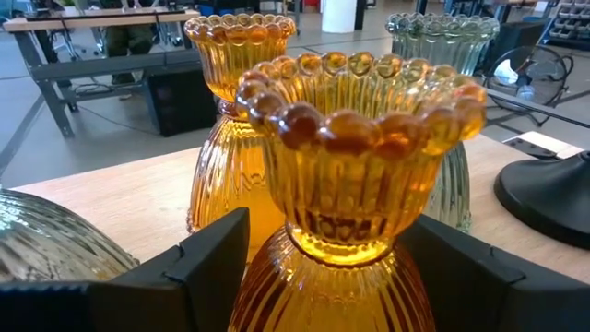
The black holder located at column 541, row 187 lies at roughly 15.7cm from the camera.
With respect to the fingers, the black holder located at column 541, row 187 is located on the right.
